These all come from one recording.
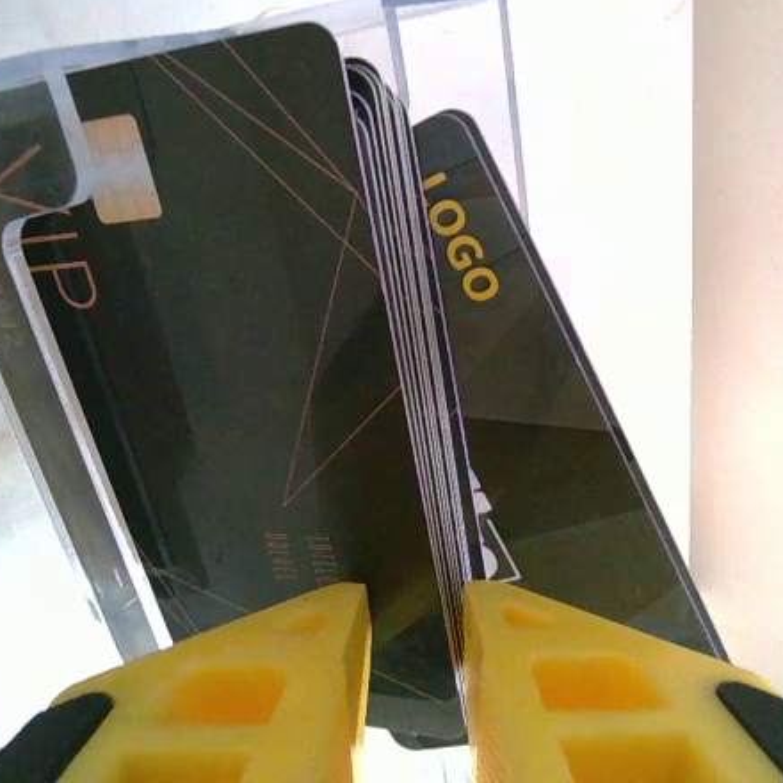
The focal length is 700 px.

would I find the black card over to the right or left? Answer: left
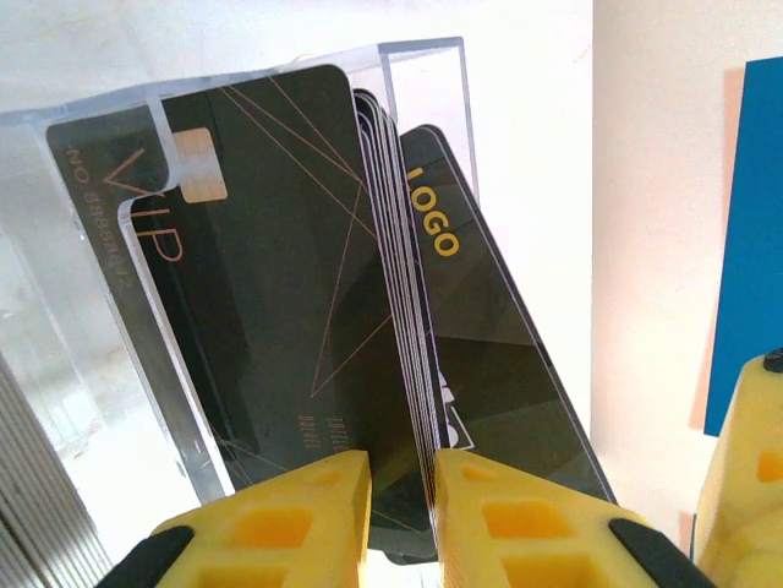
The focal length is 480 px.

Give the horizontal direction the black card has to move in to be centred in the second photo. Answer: right
